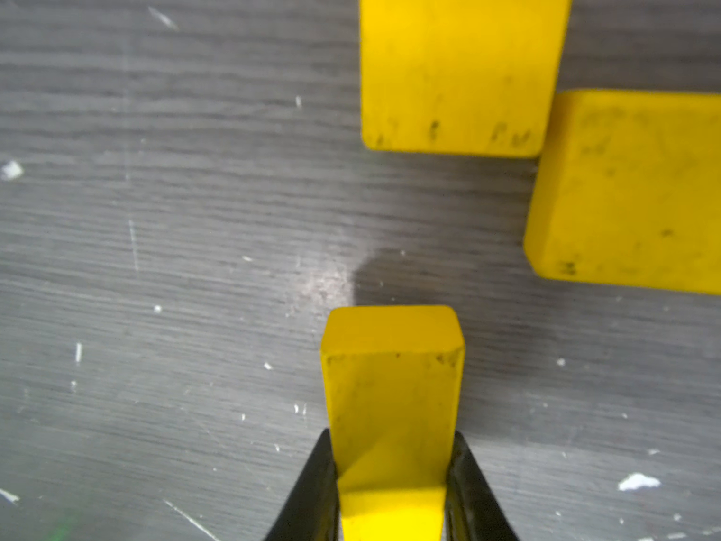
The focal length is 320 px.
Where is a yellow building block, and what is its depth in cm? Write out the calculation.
Location: (370, 334)
Opposite edges: (330, 426), (455, 426)
Size in the image = 455 - 330 = 125 px
Physical size ≈ 2.9 cm
Distance = focal length × physical size / size in the image = 320 × 2.9 / 125 = 7.4 cm
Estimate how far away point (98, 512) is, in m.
0.15
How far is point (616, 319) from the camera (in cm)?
7.5
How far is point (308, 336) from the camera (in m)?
0.09
